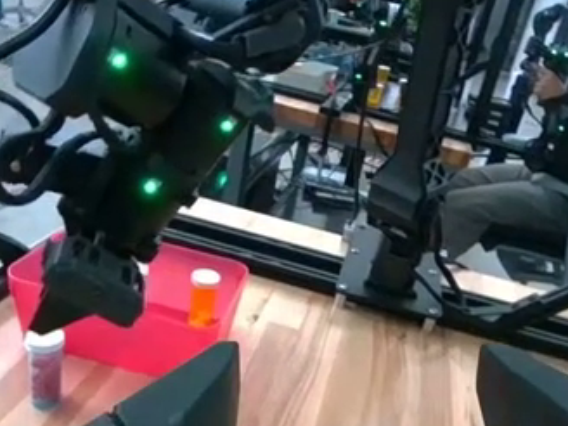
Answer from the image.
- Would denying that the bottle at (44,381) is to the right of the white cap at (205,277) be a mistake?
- No
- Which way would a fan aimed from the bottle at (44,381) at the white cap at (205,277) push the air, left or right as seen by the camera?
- Right
